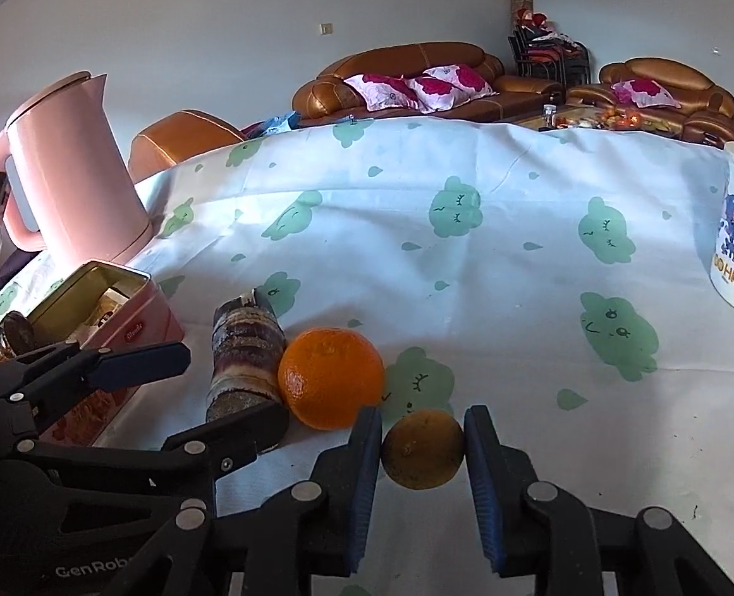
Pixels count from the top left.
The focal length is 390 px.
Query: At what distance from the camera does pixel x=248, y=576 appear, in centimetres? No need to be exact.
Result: Looks like 5 cm.
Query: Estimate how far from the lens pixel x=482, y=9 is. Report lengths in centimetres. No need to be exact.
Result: That's 302 cm.
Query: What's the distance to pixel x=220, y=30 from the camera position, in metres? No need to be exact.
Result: It's roughly 1.96 m from the lens.
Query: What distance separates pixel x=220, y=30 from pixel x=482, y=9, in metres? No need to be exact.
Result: It's about 2.62 m.
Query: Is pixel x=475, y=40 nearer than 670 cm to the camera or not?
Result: Yes.
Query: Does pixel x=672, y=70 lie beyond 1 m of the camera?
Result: Yes.
